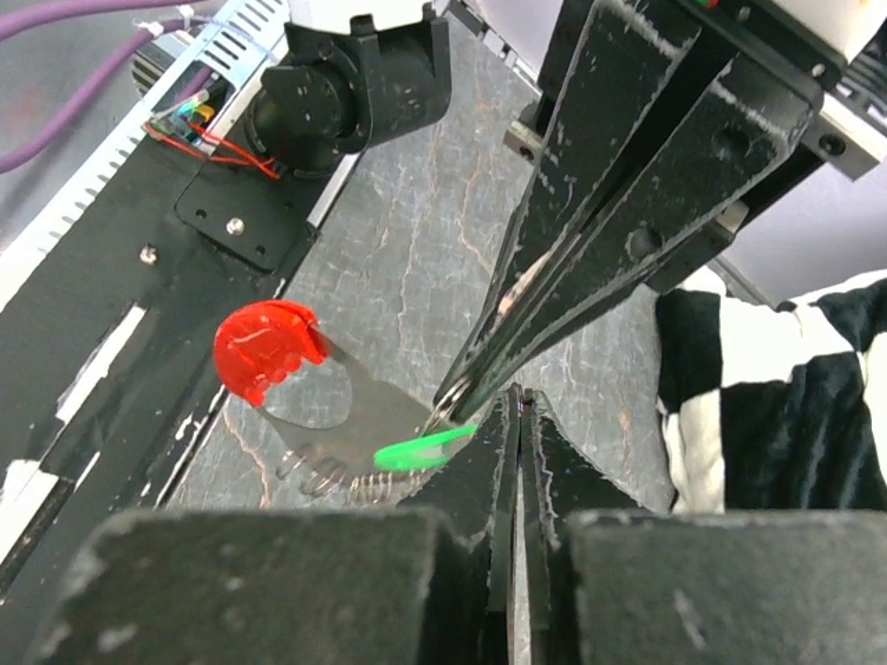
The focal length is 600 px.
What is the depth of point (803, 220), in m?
0.773
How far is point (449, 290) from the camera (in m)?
0.491
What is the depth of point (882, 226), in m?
0.741
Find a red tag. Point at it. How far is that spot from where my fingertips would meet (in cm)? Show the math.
Where the fingertips would meet: pixel (521, 402), depth: about 15.0 cm
Red tag: pixel (268, 335), depth: about 18.6 cm
Forward = object depth - fingertip depth = 18.6 - 15.0 = 3.6 cm
Right of the fingertips: about -7.9 cm
Down from the fingertips: about -1.6 cm
Total distance = sqrt(forward^2 + right^2 + down^2) = sqrt(3.6^2 + (-7.9)^2 + (-1.6)^2) = 8.8 cm
